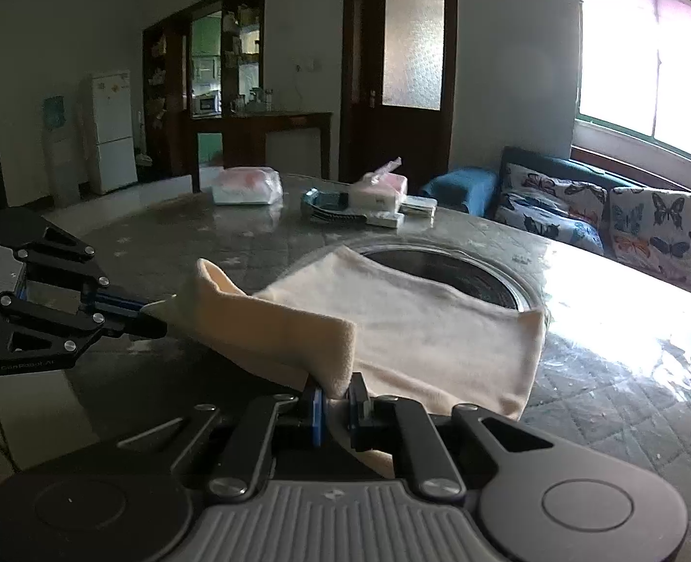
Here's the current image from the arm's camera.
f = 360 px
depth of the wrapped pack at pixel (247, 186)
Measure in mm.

Roughly 666 millimetres.

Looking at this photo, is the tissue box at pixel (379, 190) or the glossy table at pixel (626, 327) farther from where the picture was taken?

That would be the tissue box.

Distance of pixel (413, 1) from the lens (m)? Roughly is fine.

Estimated at 2.08 metres.

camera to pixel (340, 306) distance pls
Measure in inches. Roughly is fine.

Around 15 inches.

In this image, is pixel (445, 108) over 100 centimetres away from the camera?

Yes

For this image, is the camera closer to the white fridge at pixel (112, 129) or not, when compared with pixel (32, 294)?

No

